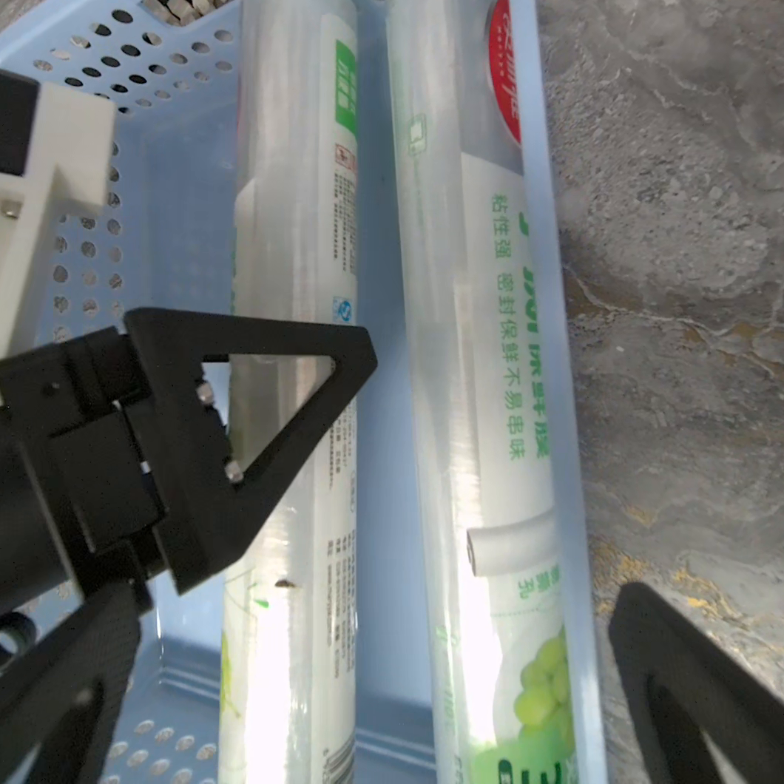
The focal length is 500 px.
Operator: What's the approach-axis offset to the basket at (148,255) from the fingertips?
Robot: 8.9 inches
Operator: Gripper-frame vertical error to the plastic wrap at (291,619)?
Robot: 2.5 inches down
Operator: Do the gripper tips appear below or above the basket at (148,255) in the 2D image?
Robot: below
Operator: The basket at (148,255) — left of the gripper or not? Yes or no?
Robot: yes
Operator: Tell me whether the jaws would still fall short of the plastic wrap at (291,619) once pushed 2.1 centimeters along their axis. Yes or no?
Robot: yes
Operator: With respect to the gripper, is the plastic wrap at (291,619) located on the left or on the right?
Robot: left
